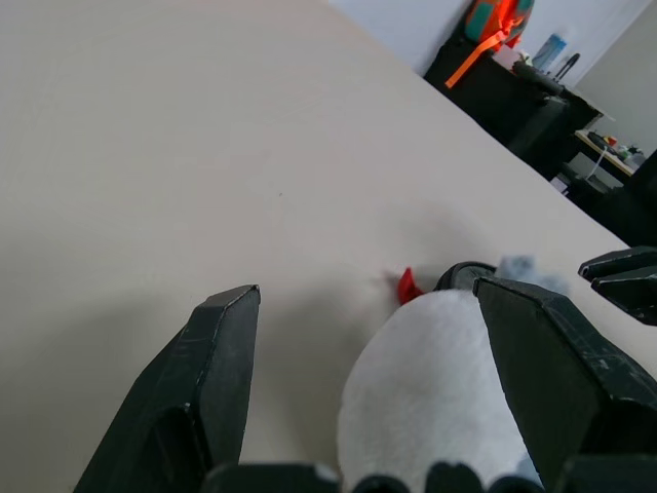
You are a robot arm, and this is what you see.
| real distance point column 454, row 30 to the plush seen at column 431, row 402 | 1262mm. |
| far object point column 454, row 30 vs the plush seen at column 431, row 402 | Point column 454, row 30. |
| depth reading for point column 432, row 45 | 1132mm. |
| point column 635, row 423 vs point column 477, row 41 nearer camera | Point column 635, row 423. |
| camera range to point column 465, row 55 | 1128mm. |
| estimated depth of point column 374, row 282 | 226mm. |
| point column 538, row 465 depth estimate | 74mm. |
